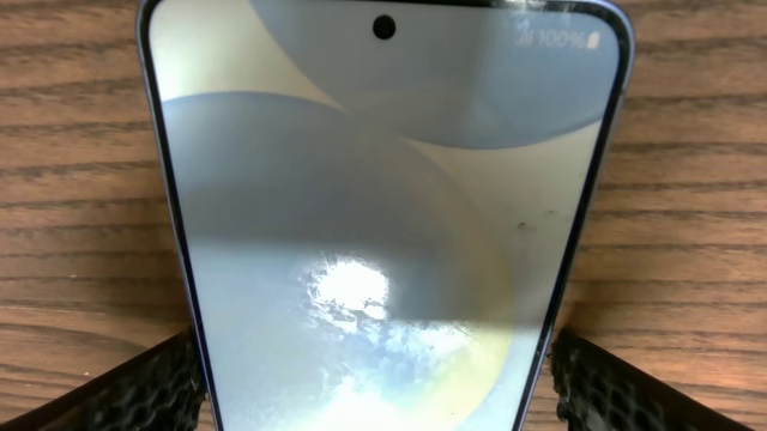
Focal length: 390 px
On the wrist cam picture, the phone seen at <385, 129> is away from where the fingers aim, vertically, by 2.2 in up.
From the look of it, the phone seen at <385, 129> is 2.6 in from the camera.
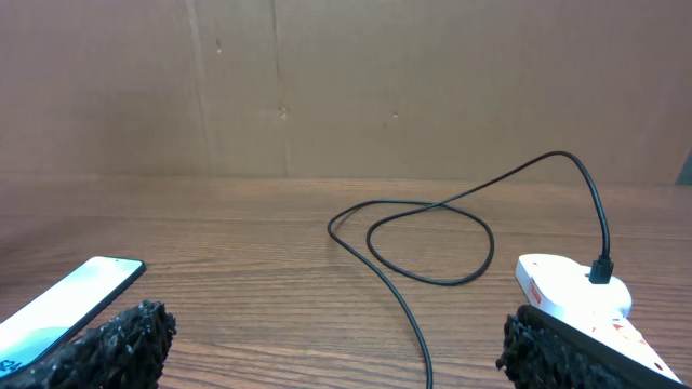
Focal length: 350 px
From the look of it, the phone seen at <61, 311> is 13.4 in from the camera.
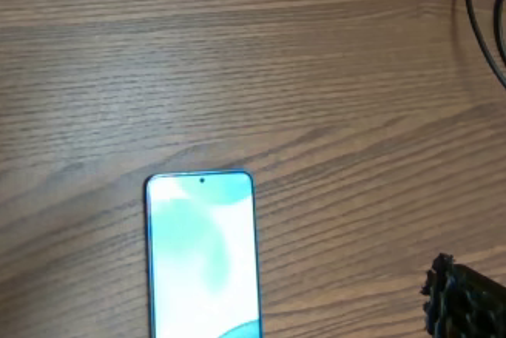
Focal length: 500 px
From the look of it, the phone seen at <205, 321> is 12.9 in from the camera.
